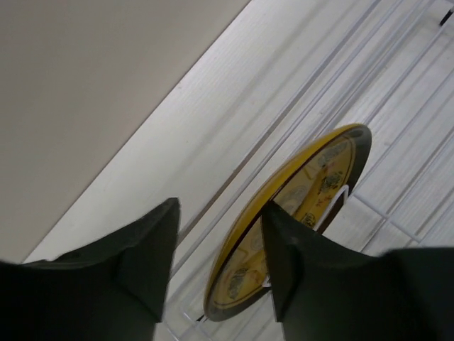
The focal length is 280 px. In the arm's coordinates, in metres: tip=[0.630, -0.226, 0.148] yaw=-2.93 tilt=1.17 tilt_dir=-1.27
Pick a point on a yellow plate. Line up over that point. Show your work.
Yellow plate: pixel (305, 185)
Spot straight below the gripper: (249, 223)
Gap right in the picture ~ 0.049 m
Gap up in the picture ~ 0.018 m
Picture right, in the arm's axes = (cos(yaw), sin(yaw)) = (cos(-2.93), sin(-2.93)) = (-0.978, -0.210)
Picture up, in the arm's axes = (-sin(yaw), cos(yaw)) = (0.210, -0.978)
Move = gap right * picture right + gap up * picture up = 0.049 * (-0.978, -0.210) + 0.018 * (0.210, -0.978) = (-0.044, -0.028) m
New position = tip + move = (0.630, -0.226) + (-0.044, -0.028) = (0.586, -0.254) m
Length of the move = sqrt((-0.044)**2 + (-0.028)**2) = 0.052 m
Lined up to begin with (within 0.02 m)? 0.052 >= 0.02, so no
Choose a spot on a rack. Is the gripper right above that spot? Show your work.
Rack: pixel (384, 77)
Spot straight below the gripper: (249, 223)
Gap right in the picture ~ 0.133 m
Gap up in the picture ~ 0.132 m
Picture right, in the arm's axes = (cos(yaw), sin(yaw)) = (cos(-2.93), sin(-2.93)) = (-0.978, -0.210)
Picture up, in the arm's axes = (-sin(yaw), cos(yaw)) = (0.210, -0.978)
Move = gap right * picture right + gap up * picture up = 0.133 * (-0.978, -0.210) + 0.132 * (0.210, -0.978) = (-0.102, -0.157) m
New position = tip + move = (0.630, -0.226) + (-0.102, -0.157) = (0.528, -0.383) m
Length of the move = sqrt((-0.102)**2 + (-0.157)**2) = 0.187 m
Lined up (within 0.02 m)? 0.187 >= 0.02, so no
